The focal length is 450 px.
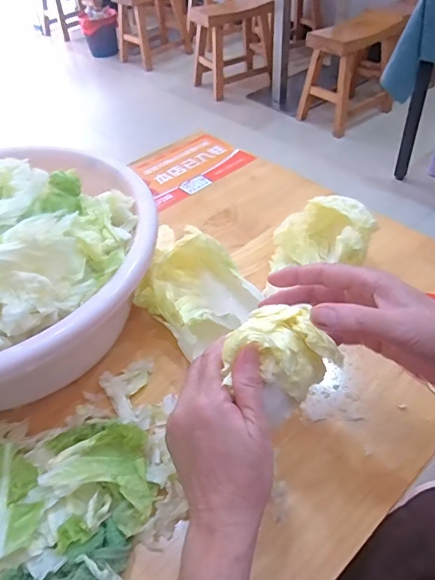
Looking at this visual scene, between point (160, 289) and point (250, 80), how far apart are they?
250.2 cm

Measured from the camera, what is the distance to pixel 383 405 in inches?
16.41

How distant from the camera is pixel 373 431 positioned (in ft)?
1.315

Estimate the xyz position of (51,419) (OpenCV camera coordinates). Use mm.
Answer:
(-155, 121, 419)

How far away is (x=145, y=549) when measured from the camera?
34.7 centimetres

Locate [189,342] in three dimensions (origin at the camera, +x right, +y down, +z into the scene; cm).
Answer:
(-2.7, 5.0, 42.8)

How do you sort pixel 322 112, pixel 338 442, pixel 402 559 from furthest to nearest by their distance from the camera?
pixel 322 112 → pixel 402 559 → pixel 338 442

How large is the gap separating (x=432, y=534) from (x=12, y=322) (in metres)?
0.610

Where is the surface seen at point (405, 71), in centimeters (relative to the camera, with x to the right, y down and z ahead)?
(67.1, -78.2, 159.8)

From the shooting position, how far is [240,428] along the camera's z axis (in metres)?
0.295

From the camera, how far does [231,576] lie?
26.9 cm

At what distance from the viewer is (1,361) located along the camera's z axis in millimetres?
323

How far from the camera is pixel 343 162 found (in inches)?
80.00

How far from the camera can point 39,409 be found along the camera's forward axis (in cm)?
42.5

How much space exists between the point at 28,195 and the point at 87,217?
0.198 feet

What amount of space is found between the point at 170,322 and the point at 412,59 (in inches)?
61.26

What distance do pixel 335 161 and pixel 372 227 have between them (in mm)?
1697

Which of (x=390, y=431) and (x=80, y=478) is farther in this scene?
(x=390, y=431)

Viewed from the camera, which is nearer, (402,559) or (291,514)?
(291,514)

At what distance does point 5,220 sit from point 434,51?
1.651m

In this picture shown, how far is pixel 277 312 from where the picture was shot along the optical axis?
0.339 meters

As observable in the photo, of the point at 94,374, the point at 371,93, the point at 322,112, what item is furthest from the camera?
the point at 371,93

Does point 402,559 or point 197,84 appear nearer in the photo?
point 402,559
